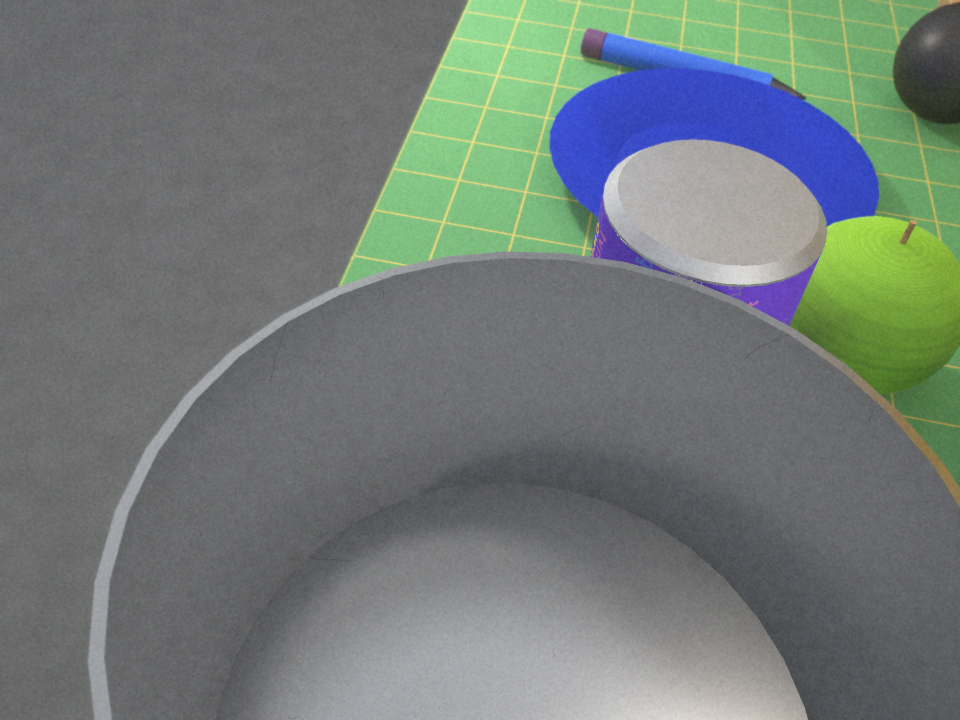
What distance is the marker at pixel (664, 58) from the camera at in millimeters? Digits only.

548

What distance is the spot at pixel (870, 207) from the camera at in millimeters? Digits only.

458

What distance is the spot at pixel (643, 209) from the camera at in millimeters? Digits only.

295

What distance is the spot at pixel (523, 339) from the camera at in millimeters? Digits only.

292

